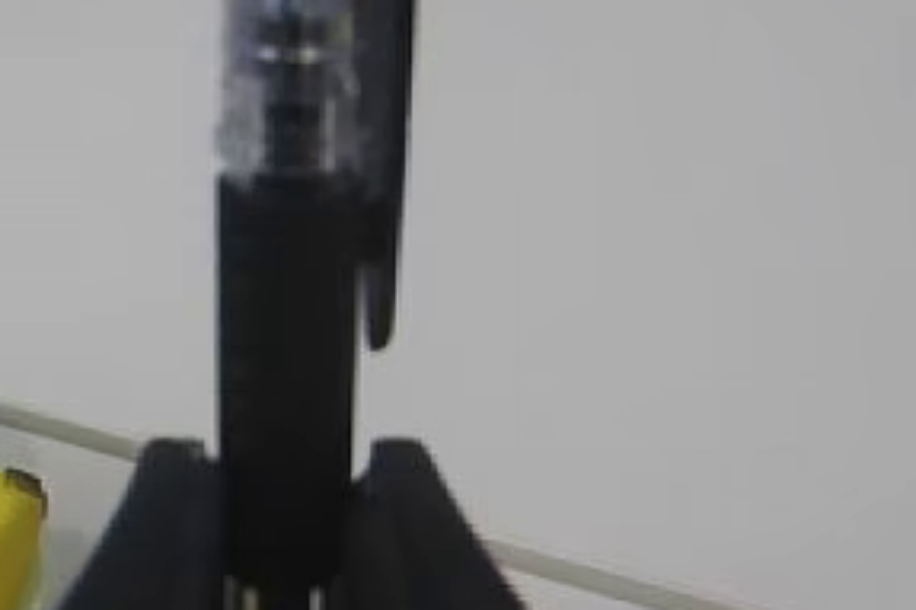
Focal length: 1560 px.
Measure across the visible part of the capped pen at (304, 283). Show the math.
Actual size ≈ 1.3 cm
Endpoints: (215, 282), (394, 286)
Size in pixels = √((394 − 215)² + (286 − 282)²) = 179 px
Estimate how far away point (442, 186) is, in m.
0.541
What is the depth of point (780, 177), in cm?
51.8
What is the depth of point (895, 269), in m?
0.471
